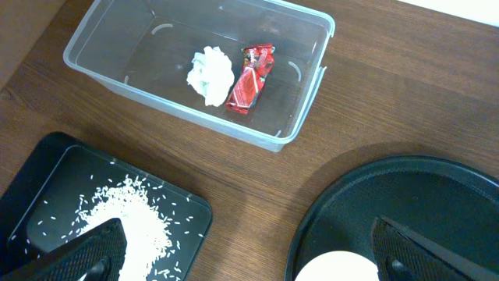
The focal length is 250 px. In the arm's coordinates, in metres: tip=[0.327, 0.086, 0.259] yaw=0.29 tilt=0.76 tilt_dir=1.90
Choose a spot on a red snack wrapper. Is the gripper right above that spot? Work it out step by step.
Red snack wrapper: at (259, 57)
Spot straight below the gripper: (255, 224)
Error right in the picture ≈ 0.007 m
Error up in the picture ≈ 0.246 m
Picture right, in the arm's axes = (cos(yaw), sin(yaw)) = (cos(0.29), sin(0.29)) = (0.958, 0.286)
Picture up, in the arm's axes = (-sin(yaw), cos(yaw)) = (-0.286, 0.958)
Move = error right × picture right + error up × picture up = 0.007 × (0.958, 0.286) + 0.246 × (-0.286, 0.958) = (-0.064, 0.238) m
New position = tip + move = (0.327, 0.086) + (-0.064, 0.238) = (0.263, 0.324) m
Length of the move = √((-0.064)² + 0.238²) = 0.246 m
Lined up (within 0.02 m)? 0.246 ≥ 0.02, so no
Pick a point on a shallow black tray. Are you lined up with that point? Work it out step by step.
Shallow black tray: at (426, 191)
Spot straight below the gripper: (255, 224)
Error right in the picture ≈ 0.241 m
Error up in the picture ≈ 0.044 m
Picture right, in the arm's axes = (cos(yaw), sin(yaw)) = (cos(0.29), sin(0.29)) = (0.958, 0.286)
Picture up, in the arm's axes = (-sin(yaw), cos(yaw)) = (-0.286, 0.958)
Move = error right × picture right + error up × picture up = 0.241 × (0.958, 0.286) + 0.044 × (-0.286, 0.958) = (0.218, 0.111) m
New position = tip + move = (0.327, 0.086) + (0.218, 0.111) = (0.545, 0.197) m
Length of the move = √(0.218² + 0.111²) = 0.245 m
Lined up (within 0.02 m)? 0.245 ≥ 0.02, so no
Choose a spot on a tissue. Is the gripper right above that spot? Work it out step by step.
Tissue: at (210, 76)
Spot straight below the gripper: (255, 224)
Error right in the picture ≈ -0.066 m
Error up in the picture ≈ 0.206 m
Picture right, in the arm's axes = (cos(yaw), sin(yaw)) = (cos(0.29), sin(0.29)) = (0.958, 0.286)
Picture up, in the arm's axes = (-sin(yaw), cos(yaw)) = (-0.286, 0.958)
Move = error right × picture right + error up × picture up = -0.066 × (0.958, 0.286) + 0.206 × (-0.286, 0.958) = (-0.122, 0.178) m
New position = tip + move = (0.327, 0.086) + (-0.122, 0.178) = (0.205, 0.264) m
Length of the move = √((-0.122)² + 0.178²) = 0.216 m
Lined up (within 0.02 m)? 0.216 ≥ 0.02, so no
